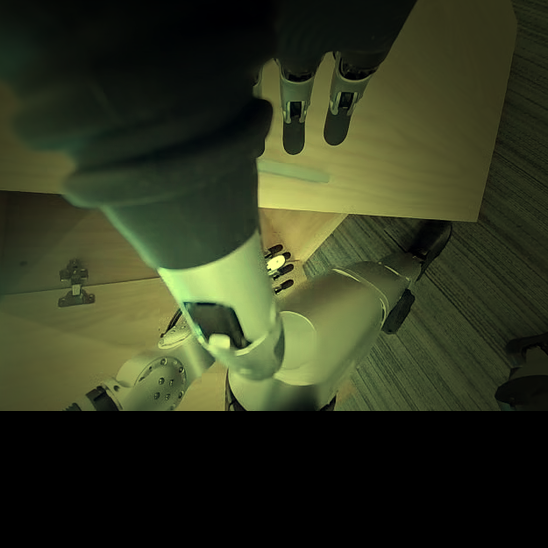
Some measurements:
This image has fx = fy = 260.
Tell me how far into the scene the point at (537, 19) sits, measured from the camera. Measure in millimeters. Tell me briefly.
It's 613 mm away.
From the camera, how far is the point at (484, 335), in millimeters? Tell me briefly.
The point at (484, 335) sits about 619 mm away.
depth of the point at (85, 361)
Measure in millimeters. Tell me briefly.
Approximately 462 mm.
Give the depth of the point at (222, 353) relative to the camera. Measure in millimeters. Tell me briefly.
Depth: 147 mm.
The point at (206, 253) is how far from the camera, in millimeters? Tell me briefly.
Close to 97 mm.
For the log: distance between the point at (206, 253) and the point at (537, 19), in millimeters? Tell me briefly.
921 mm
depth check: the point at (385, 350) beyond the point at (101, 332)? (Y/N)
Y
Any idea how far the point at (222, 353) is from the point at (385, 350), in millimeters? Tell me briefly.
They're about 791 mm apart.
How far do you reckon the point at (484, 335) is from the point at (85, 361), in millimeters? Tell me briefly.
Just about 848 mm.
